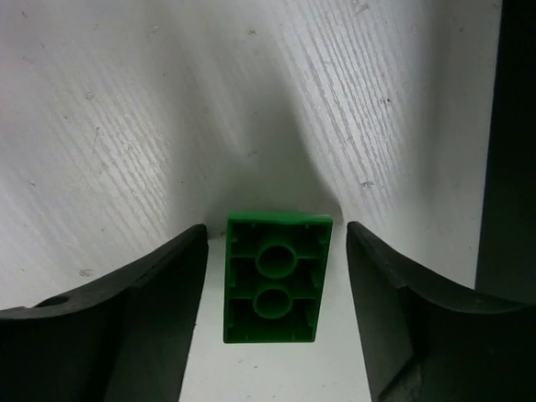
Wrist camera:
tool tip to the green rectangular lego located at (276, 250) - 1.1 cm
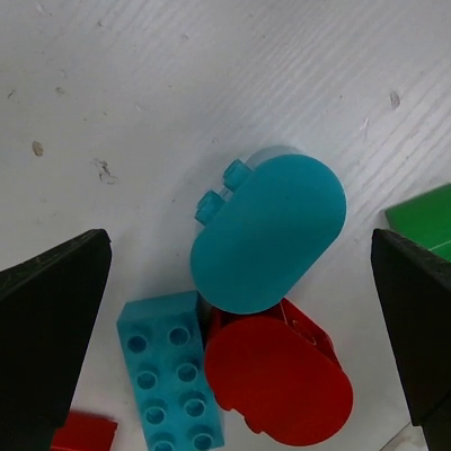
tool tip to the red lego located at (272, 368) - 5.3 cm
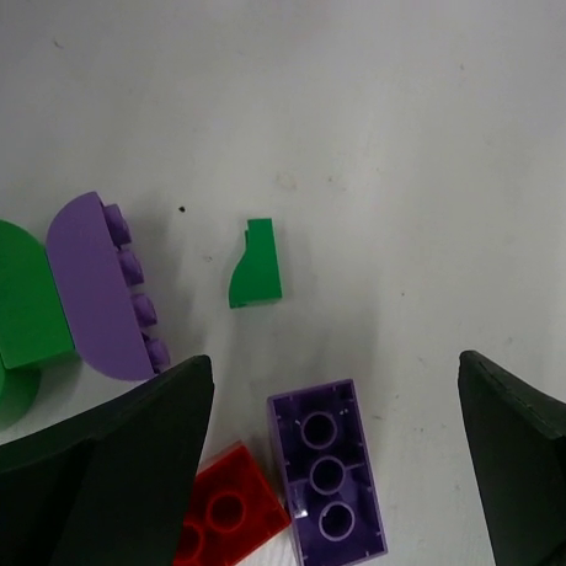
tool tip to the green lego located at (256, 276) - 5.3 cm
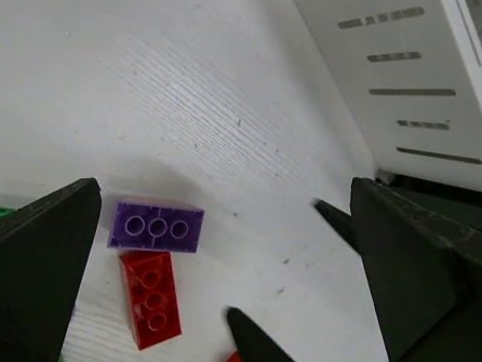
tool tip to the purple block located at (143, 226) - 15.1 cm
